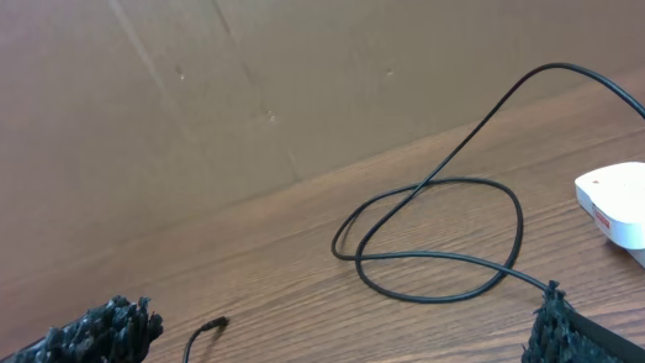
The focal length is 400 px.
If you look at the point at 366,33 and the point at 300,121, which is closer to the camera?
the point at 366,33

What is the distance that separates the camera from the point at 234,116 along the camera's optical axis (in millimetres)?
635

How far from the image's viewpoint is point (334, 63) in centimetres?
58.2

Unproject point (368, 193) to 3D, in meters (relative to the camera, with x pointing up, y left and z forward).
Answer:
(-0.016, -0.062, 0.538)

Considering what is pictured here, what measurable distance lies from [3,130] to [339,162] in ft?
1.839

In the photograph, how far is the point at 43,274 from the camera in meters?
0.790

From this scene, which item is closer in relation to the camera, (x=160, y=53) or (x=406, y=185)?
(x=406, y=185)

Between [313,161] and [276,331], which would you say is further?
[313,161]

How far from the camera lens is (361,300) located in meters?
0.368

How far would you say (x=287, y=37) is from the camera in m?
0.573

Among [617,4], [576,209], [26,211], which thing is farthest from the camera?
[26,211]

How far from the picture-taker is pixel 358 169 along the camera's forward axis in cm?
61.3

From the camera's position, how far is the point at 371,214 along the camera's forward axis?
0.488m

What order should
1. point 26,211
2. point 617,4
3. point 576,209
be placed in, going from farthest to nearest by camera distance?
point 26,211 > point 617,4 > point 576,209

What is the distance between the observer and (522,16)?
528 mm

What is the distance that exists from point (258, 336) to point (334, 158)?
33.0 centimetres

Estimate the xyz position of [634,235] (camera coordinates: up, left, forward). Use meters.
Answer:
(-0.036, -0.209, 0.256)

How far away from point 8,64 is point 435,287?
702 mm

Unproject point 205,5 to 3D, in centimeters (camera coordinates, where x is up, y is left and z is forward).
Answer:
(24.7, 16.4, 56.4)

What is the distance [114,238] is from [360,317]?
1.935ft

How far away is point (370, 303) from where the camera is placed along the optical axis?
0.361 metres

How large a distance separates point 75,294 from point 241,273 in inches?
12.96

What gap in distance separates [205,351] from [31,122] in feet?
1.715
